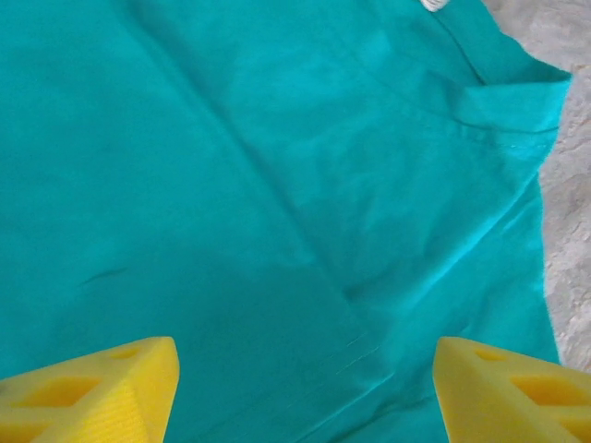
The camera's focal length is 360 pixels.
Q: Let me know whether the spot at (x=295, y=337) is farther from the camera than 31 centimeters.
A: no
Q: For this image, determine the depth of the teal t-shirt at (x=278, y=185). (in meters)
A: about 0.142 meters
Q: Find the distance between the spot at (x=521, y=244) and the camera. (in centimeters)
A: about 14.8 centimeters
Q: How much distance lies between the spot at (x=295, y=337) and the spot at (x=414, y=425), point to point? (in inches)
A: about 2.3 inches
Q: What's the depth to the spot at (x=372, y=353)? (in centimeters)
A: about 14.0 centimeters
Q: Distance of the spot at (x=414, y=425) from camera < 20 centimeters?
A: yes
